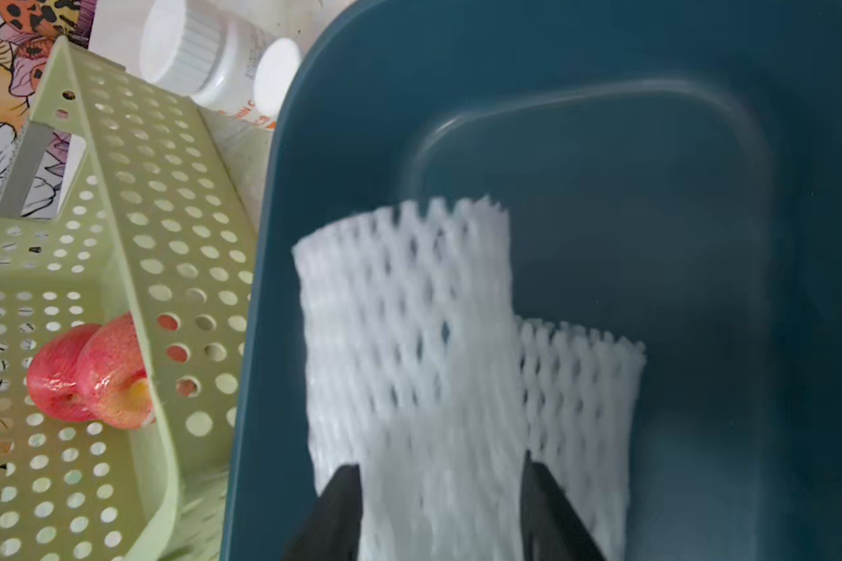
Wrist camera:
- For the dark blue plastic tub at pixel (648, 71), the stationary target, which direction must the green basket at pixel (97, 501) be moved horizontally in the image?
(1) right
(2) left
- 1
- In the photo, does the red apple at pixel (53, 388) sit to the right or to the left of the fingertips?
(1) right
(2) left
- 2
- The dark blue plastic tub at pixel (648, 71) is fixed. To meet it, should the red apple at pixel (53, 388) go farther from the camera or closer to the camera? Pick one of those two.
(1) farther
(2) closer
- 2
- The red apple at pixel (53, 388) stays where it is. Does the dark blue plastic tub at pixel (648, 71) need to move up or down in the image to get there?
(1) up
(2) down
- 2
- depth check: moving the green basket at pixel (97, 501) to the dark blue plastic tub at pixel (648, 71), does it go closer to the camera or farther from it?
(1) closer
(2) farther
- 1
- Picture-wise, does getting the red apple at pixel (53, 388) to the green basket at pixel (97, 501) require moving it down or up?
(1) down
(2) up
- 1
